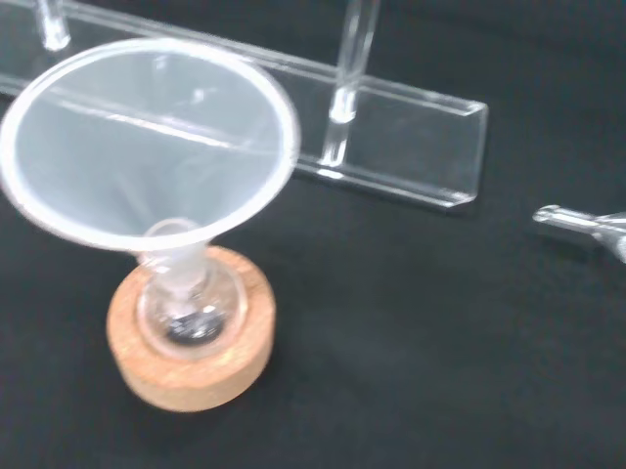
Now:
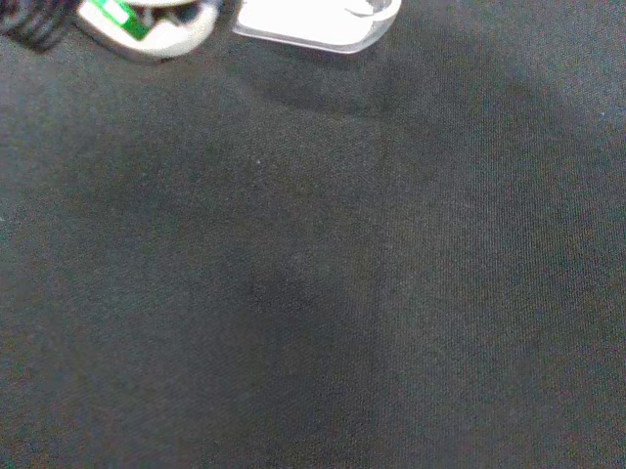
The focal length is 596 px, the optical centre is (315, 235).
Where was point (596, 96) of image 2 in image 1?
out of view
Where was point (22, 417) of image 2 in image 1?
[596, 422]
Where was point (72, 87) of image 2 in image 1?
[564, 273]
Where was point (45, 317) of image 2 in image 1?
[590, 380]
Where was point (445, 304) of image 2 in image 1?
out of view
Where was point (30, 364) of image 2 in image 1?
[591, 400]
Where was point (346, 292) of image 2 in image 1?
out of view
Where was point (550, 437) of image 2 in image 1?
out of view
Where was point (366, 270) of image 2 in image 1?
out of view
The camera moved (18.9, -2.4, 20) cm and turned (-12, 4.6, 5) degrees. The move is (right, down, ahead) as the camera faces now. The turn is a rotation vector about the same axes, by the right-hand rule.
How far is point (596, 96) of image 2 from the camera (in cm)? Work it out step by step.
Match in image 1: out of view, so can't triangulate
Estimated depth ≈ 19.3 cm
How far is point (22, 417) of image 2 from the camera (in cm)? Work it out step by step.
Match in image 1: (596, 422)
Lens distortion: small
Without the rotation = (596, 422) rotated by (12, -4.6, -5) degrees = (539, 267)
Shift in x = 539 - 22 = 517 px
Pixels from centre = 539 - 315 = 224 px
Depth = (focal length · move right - pixels from centre · move ahead) / shift = (596 · 18.9 - 224 · 20) / 517 = (11264.4 - 4480) / 517 = 6784.4 / 517 = 13.1 cm
